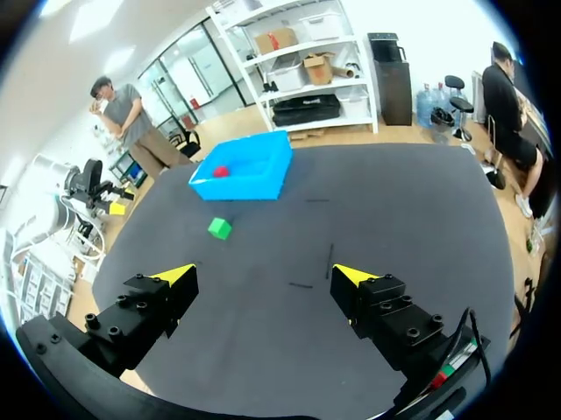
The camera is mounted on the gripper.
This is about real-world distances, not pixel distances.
How far is the spot at pixel 333,220 located from the spot at pixel 200,133? About 12.0 feet.
i need the depth for the spot at pixel 130,227 About 1.9 feet.
Please tell me whether the spot at pixel 288,75 or the spot at pixel 415,233 is farther from the camera. The spot at pixel 288,75.
The spot at pixel 174,101 and the spot at pixel 288,75: distance? About 10.8 feet.
Could you estimate how far the spot at pixel 333,220 is from the camera? About 1.0 feet.
